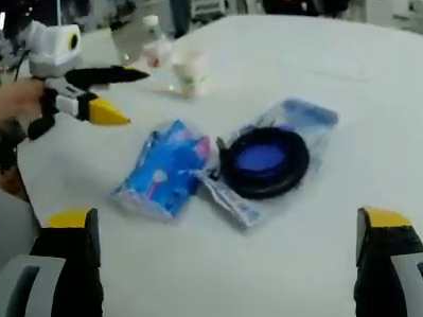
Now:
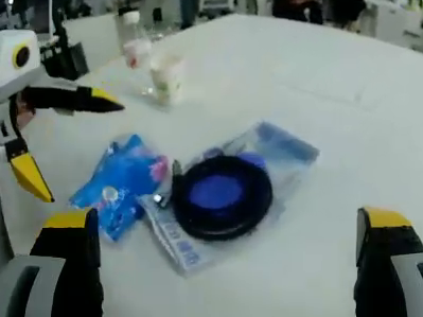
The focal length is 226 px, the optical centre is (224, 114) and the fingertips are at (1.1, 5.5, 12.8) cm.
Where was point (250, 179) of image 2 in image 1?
[288, 144]
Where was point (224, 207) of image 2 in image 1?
[271, 169]
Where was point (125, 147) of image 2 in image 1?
[167, 134]
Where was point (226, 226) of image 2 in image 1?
[275, 184]
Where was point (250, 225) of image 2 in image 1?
[295, 180]
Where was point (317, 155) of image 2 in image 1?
[337, 119]
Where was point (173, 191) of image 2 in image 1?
[221, 163]
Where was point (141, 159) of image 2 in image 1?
[184, 142]
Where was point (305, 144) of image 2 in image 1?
[326, 110]
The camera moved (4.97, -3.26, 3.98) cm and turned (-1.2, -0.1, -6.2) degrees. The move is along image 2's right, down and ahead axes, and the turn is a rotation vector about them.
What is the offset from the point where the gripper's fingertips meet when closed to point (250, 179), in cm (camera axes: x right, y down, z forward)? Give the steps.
In image 1: (288, 144)
Lens distortion: small
Without the rotation = (288, 144) rotated by (1.2, 0.1, 6.2) degrees = (285, 146)
Shift in x = 285 - 250 = 35 px
Pixels from centre = 285 - 224 = 61 px
Depth = (focal length * move right - pixels from centre * move ahead) / shift = (226 * 4.97 - 61 * 3.98) / 35 = (1123.22 - 242.78) / 35 = 880.44 / 35 = 25.2 cm
Right of the camera ≈ 3.0 cm
Down from the camera ≈ 7.5 cm
Offset = (right, down, depth) - fingertips = (3.0, 7.5, 25.2) - (1.1, 5.5, 12.8) = (1.9, 2.0, 12.4) cm
If I closed now, would that point be between the fingertips? no
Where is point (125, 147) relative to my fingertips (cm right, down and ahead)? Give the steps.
In image 1: (167, 134)
Lens distortion: too large to triangulate
Depth by eye ≈ 27.6 cm
Right of the camera ≈ -13.1 cm
Down from the camera ≈ 4.4 cm
Offset = (right, down, depth) - fingertips = (-13.1, 4.4, 27.6) - (1.1, 5.5, 12.8) = (-14.2, -1.1, 14.8) cm
If I closed now, would that point be between the fingertips? no
